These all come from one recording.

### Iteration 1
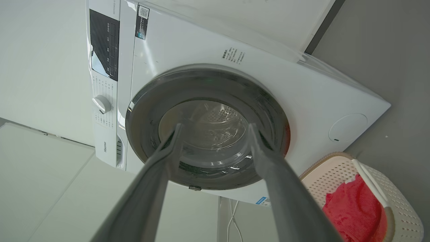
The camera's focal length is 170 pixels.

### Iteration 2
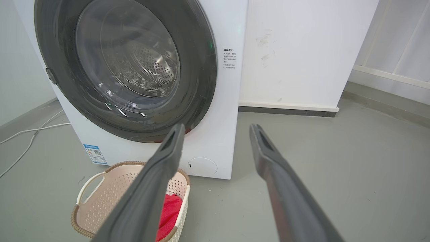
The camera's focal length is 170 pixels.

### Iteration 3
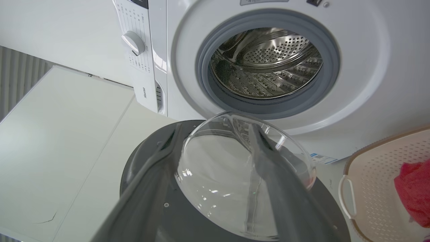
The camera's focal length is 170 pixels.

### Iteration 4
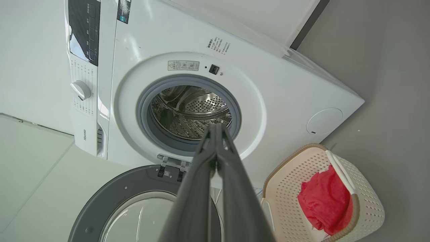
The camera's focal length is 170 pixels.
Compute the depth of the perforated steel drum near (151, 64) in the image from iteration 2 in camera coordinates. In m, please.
0.49 m
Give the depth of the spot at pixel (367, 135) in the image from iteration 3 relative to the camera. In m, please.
0.49 m
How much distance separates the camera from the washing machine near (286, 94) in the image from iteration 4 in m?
0.46 m
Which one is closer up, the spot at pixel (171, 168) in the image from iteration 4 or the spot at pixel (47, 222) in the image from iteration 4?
The spot at pixel (171, 168) in the image from iteration 4
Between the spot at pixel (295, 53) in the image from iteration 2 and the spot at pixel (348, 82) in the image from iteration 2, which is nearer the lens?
The spot at pixel (295, 53) in the image from iteration 2
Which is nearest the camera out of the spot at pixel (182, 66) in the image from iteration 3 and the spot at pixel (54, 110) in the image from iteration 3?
The spot at pixel (182, 66) in the image from iteration 3
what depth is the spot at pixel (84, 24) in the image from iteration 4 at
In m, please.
0.37 m
